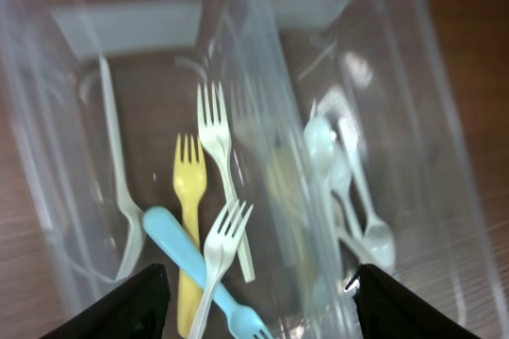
Horizontally, the white fork at 213,126 is offset from the gripper to the left.
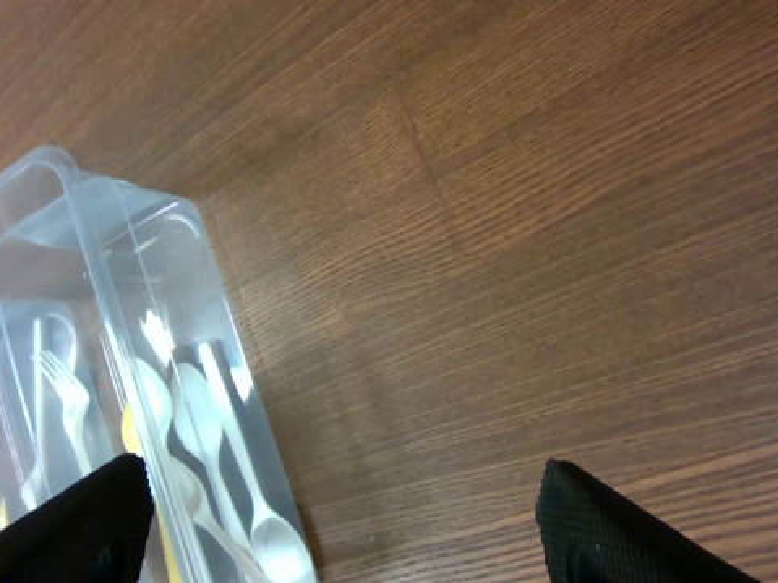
Horizontally, the white fork at 68,387 is offset from the gripper to the left.
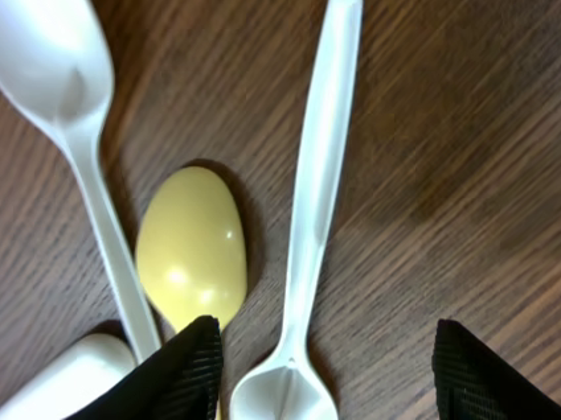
Horizontally, the yellow spoon at 191,246 is offset from the gripper to the left.
